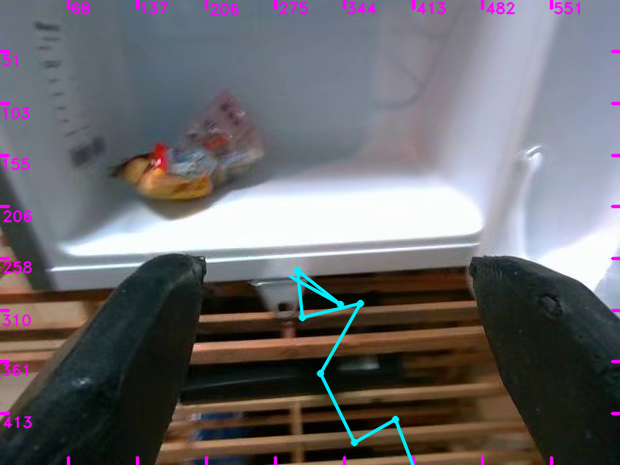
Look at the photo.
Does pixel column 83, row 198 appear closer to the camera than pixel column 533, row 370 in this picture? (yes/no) No.
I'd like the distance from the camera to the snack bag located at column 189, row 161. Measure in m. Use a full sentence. Relative to the camera, the snack bag located at column 189, row 161 sits at a depth of 0.348 m.
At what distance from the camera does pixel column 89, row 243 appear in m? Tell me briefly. Pixel column 89, row 243 sits 0.317 m from the camera.
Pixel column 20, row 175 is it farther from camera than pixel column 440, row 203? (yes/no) No.
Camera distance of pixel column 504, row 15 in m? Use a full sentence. In camera coordinates, pixel column 504, row 15 has a depth of 0.283 m.
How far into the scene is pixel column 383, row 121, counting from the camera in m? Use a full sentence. As far as I can tell, pixel column 383, row 121 is 0.470 m from the camera.
